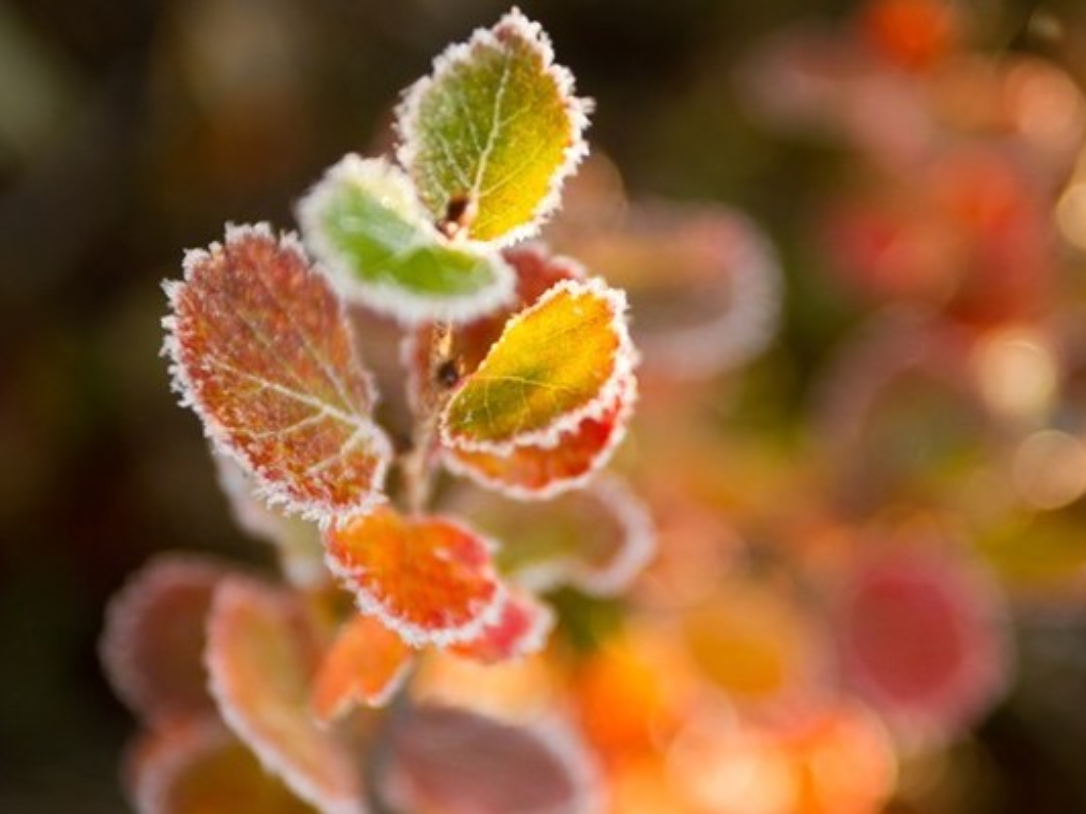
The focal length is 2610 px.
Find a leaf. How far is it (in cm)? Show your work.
Position in the image: (277, 375)
Edge pixels: (211, 248), (348, 512)
Size in the image = sqrt((348 - 211)**2 + (512 - 248)**2) = 297 px
Physical size ~ 1.8 cm
Depth = focal length * physical size / size in the image = 2610 * 1.8 / 297 = 15.8 cm
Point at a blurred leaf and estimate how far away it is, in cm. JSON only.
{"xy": [279, 694], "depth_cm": 19.0}
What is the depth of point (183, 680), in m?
0.211
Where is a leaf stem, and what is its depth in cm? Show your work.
Position in the image: (426, 414)
Edge pixels: (418, 512), (436, 326)
Size in the image = sqrt((436 - 418)**2 + (512 - 326)**2) = 187 px
Physical size ~ 1.2 cm
Depth = focal length * physical size / size in the image = 2610 * 1.2 / 187 = 16.7 cm
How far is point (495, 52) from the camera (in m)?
0.161
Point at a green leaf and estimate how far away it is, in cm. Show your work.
Position in the image: (493, 131)
Edge pixels: (475, 238), (514, 11)
Size in the image = sqrt((514 - 475)**2 + (238 - 11)**2) = 230 px
Physical size ~ 1.4 cm
Depth = focal length * physical size / size in the image = 2610 * 1.4 / 230 = 15.9 cm
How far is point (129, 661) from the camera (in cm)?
20.8
